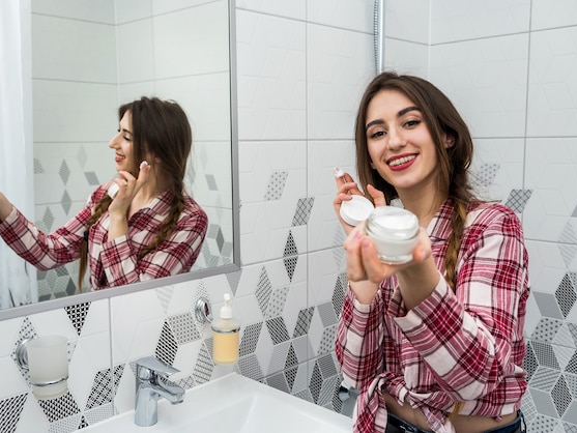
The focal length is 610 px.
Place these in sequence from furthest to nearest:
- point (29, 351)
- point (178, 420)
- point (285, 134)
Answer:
point (285, 134), point (178, 420), point (29, 351)

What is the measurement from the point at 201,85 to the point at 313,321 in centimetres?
78

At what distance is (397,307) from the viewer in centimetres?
94

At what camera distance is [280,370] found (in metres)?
1.73

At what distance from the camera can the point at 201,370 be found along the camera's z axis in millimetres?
1512

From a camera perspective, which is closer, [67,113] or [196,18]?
[67,113]

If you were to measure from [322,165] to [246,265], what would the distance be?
406mm

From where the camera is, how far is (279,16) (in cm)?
162

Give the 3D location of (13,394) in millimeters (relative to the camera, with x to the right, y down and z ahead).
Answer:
(-526, 340, 1159)

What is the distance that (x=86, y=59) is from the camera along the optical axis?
4.02 feet

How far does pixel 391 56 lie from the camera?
6.55ft

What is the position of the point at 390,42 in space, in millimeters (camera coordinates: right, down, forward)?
(328, -562, 1987)

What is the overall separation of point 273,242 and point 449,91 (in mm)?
905

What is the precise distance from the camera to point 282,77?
64.7 inches

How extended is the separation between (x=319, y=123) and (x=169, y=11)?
1.84 ft

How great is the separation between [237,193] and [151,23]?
0.46 m

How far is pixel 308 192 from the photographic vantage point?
69.4 inches

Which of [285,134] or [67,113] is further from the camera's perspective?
[285,134]

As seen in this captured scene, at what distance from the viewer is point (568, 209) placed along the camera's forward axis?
1855 millimetres

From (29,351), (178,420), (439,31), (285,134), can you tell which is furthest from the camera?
(439,31)

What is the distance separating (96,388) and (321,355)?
77 cm

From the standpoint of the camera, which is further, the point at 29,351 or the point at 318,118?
the point at 318,118

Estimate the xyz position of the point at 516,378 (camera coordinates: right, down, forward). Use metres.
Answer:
(0.46, 0.32, 1.23)
